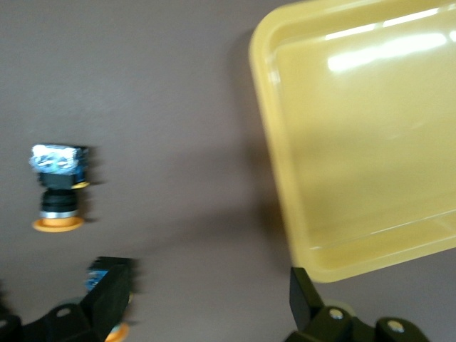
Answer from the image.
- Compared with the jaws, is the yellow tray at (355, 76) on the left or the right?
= right
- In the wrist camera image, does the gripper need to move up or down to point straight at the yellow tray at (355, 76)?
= up
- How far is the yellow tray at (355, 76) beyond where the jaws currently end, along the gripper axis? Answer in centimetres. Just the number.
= 12.8
